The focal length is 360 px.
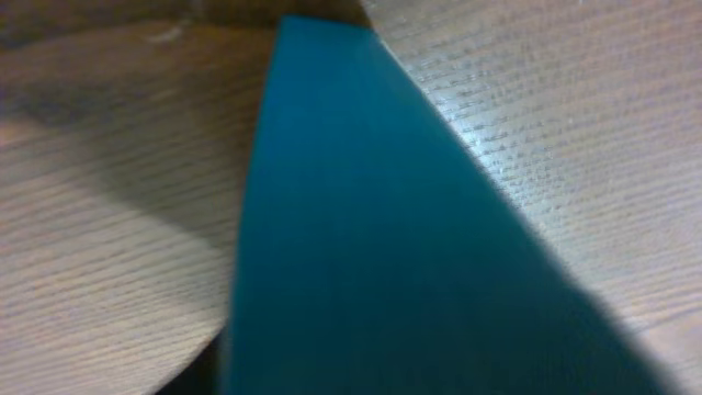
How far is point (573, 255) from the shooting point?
13.8 cm

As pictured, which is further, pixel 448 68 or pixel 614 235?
pixel 614 235

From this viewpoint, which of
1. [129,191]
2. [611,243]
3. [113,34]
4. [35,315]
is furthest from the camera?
[611,243]

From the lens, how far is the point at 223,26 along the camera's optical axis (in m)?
0.073

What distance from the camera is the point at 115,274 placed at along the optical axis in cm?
10.9

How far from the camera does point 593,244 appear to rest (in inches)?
5.34

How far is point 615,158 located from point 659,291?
0.099 m

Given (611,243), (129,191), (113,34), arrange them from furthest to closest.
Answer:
(611,243) → (129,191) → (113,34)

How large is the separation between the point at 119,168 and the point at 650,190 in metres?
0.166

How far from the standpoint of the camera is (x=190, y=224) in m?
0.102

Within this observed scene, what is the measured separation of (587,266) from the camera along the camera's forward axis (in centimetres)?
14.4

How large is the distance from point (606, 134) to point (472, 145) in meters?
0.042

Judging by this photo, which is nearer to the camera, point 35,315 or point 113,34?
point 113,34

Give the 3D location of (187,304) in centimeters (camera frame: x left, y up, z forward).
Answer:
(5.8, -3.7, 12.2)

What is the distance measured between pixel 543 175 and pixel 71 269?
5.78 inches

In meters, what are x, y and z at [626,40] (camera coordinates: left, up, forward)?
(-0.068, 0.040, 0.088)

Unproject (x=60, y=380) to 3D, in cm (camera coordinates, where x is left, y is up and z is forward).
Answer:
(11.5, -7.1, 13.8)

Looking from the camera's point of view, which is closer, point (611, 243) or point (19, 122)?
point (19, 122)

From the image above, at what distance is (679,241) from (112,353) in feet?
0.746

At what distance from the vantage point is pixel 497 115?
96mm

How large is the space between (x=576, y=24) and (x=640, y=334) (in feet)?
0.614

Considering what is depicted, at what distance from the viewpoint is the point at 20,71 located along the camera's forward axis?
0.072 metres

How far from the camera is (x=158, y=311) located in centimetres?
12.2
